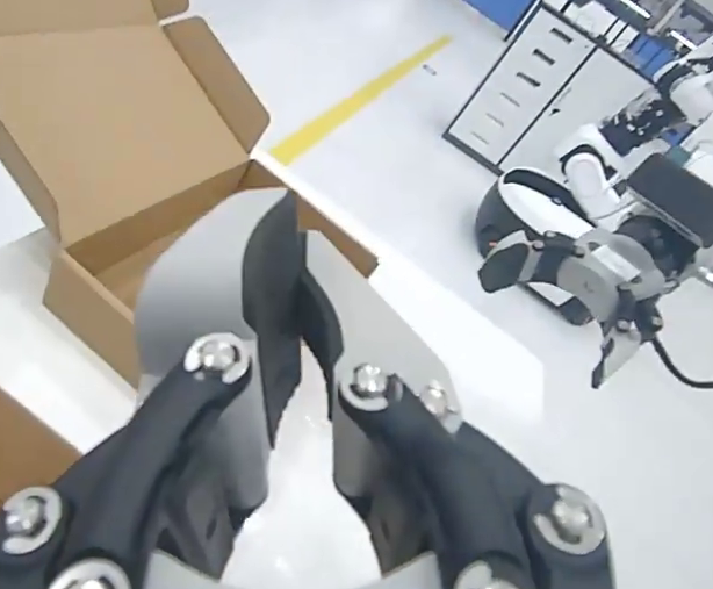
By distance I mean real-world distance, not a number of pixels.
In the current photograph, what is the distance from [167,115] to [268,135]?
5.596 feet

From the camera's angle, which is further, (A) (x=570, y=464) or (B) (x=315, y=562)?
(A) (x=570, y=464)

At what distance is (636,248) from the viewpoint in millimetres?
453

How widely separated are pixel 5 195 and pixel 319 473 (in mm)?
1149

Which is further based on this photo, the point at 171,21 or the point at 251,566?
the point at 171,21

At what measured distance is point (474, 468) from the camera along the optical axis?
84 mm

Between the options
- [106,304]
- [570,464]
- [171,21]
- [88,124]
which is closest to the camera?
[106,304]

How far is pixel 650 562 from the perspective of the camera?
186.9cm

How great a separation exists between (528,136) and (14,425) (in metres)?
3.288

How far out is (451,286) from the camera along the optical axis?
223.3 centimetres

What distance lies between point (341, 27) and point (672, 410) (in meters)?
3.007

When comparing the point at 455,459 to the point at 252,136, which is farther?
the point at 252,136

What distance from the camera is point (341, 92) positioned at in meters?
2.953

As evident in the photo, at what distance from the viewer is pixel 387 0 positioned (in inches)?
189.31

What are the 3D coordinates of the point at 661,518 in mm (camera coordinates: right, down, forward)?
(1017, 750, 2046)

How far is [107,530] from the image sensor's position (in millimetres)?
68

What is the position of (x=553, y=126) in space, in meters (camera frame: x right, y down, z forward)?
(1.095, -0.941, 3.174)

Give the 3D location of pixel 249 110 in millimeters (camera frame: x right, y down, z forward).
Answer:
(-133, -230, 671)

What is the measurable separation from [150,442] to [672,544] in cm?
231.3

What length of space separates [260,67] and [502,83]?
55.25 inches

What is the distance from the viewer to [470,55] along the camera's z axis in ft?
15.630

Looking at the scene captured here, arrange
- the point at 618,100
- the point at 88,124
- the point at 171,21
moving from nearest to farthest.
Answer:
1. the point at 88,124
2. the point at 171,21
3. the point at 618,100

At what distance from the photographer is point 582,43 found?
9.658 feet
